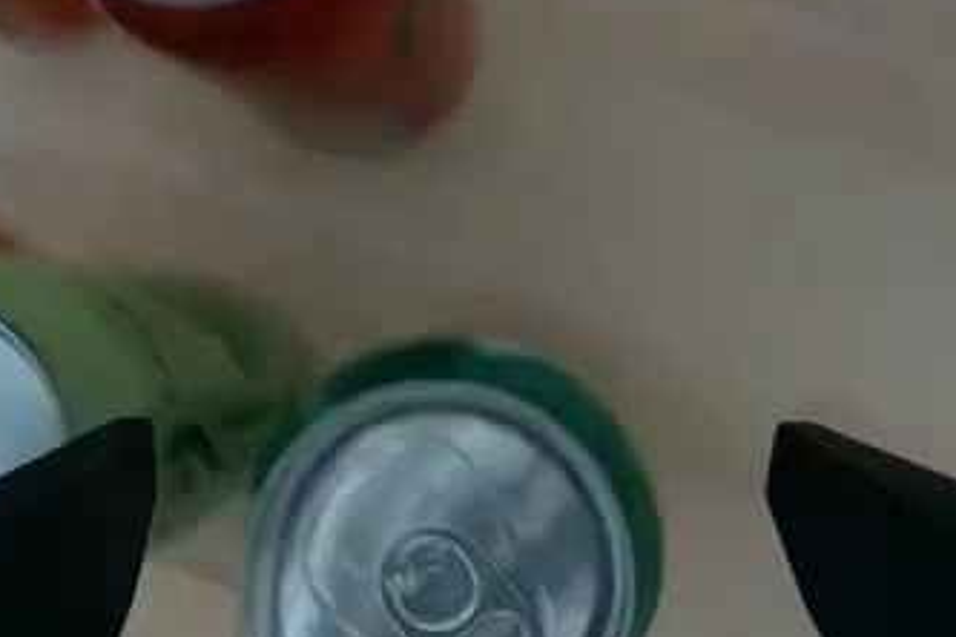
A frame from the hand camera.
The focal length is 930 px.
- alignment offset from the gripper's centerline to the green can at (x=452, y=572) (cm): left by 0.2 and down by 1.9
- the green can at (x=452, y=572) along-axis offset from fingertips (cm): 0.6
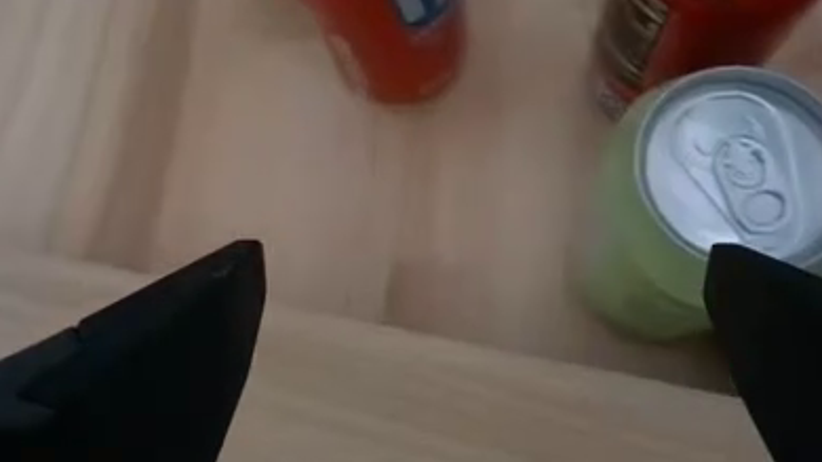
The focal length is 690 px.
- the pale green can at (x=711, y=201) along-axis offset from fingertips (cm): 5.9
